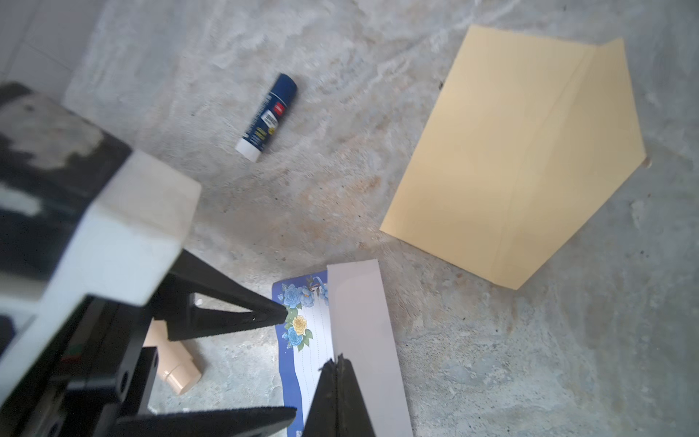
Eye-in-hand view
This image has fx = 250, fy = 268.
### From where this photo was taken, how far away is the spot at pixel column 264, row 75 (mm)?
The spot at pixel column 264, row 75 sits about 315 mm away.

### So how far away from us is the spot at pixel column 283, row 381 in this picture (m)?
That's 0.249 m.

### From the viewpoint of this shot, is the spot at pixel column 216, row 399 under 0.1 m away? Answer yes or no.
No.

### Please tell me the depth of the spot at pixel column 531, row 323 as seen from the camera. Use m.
0.204 m from the camera.

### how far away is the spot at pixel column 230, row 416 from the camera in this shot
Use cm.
Approximately 10.6 cm.

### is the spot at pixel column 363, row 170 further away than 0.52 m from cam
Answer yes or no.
No.

